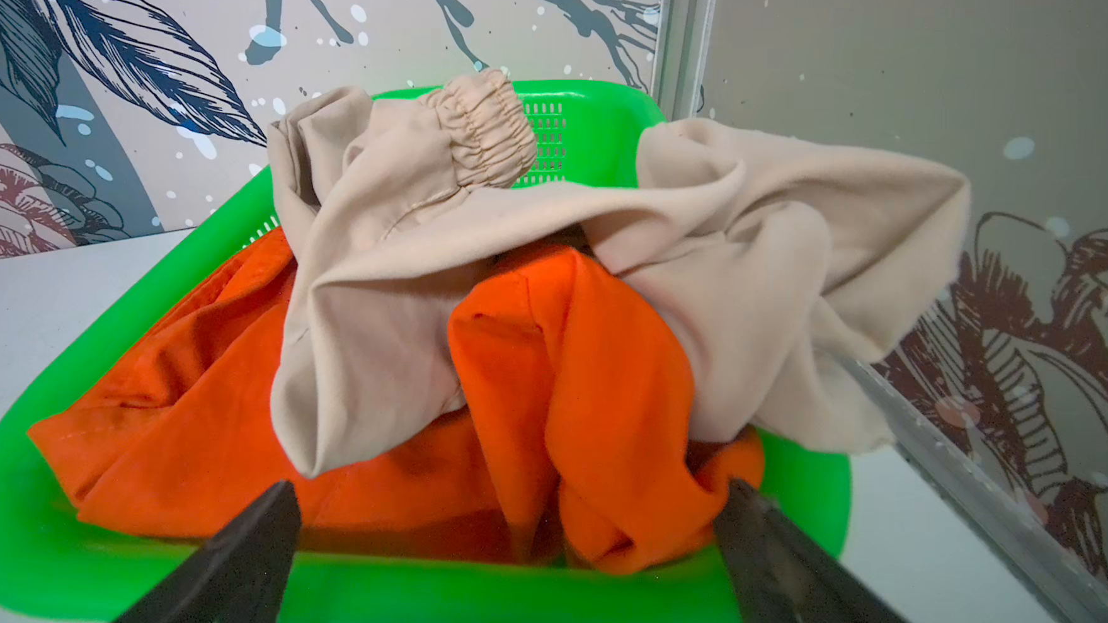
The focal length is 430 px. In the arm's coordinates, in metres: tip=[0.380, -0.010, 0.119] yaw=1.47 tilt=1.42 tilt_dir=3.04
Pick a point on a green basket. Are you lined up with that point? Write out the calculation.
Green basket: at (47, 565)
Spot straight below the gripper: (507, 539)
Gap right in the picture ≈ -0.119 m
Gap up in the picture ≈ 0.000 m
Picture right, in the arm's axes = (cos(yaw), sin(yaw)) = (cos(1.47), sin(1.47)) = (0.101, 0.995)
Picture up, in the arm's axes = (-sin(yaw), cos(yaw)) = (-0.995, 0.101)
Move = gap right × picture right + gap up × picture up = -0.119 × (0.101, 0.995) + 0.000 × (-0.995, 0.101) = (-0.012, -0.118) m
New position = tip + move = (0.380, -0.010) + (-0.012, -0.118) = (0.368, -0.128) m
Length of the move = √((-0.012)² + (-0.118)²) = 0.119 m
Lined up (within 0.02 m)? 0.119 ≥ 0.02, so no
